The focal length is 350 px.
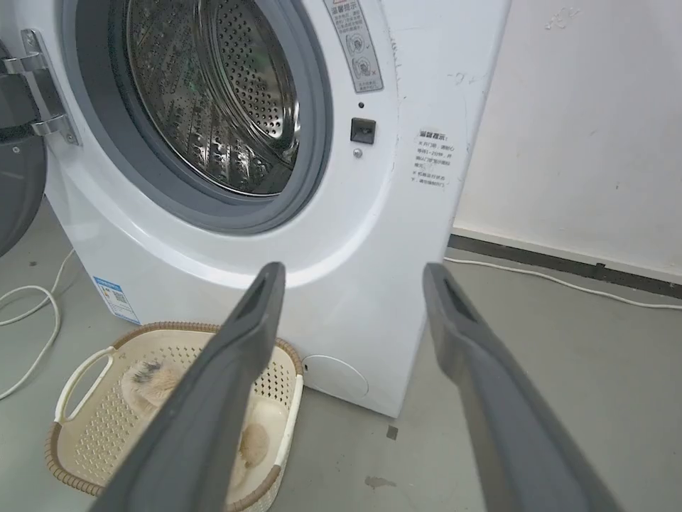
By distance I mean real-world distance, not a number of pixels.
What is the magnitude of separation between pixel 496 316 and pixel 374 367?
0.41 m

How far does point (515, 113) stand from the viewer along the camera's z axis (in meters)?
0.72

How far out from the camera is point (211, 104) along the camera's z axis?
578 mm

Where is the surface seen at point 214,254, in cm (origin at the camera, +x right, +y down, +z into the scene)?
(-18.5, -0.2, 50.3)

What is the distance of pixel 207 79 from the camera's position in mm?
559

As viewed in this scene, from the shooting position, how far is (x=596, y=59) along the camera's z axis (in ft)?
2.02

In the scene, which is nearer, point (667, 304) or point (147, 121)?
point (147, 121)

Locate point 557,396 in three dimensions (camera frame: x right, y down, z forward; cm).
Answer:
(39.7, 25.8, 62.9)

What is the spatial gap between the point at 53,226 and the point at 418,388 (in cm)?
112.6

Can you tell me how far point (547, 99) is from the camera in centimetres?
68.3

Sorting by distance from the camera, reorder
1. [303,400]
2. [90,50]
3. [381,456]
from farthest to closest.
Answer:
[303,400] > [381,456] > [90,50]

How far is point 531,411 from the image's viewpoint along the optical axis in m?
0.06

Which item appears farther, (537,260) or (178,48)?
(537,260)

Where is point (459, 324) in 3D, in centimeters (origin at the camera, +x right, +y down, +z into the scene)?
(2.9, 1.7, 8.5)

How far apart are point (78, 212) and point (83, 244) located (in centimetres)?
8.0

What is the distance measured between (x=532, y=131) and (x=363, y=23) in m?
0.61

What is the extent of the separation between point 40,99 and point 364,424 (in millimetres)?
664

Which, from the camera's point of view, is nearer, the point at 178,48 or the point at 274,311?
the point at 274,311

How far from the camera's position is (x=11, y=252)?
93.0cm

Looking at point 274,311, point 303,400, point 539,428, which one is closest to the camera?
point 539,428

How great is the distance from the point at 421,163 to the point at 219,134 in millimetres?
428

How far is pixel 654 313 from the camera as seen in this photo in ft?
2.58

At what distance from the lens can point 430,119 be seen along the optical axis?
0.27m
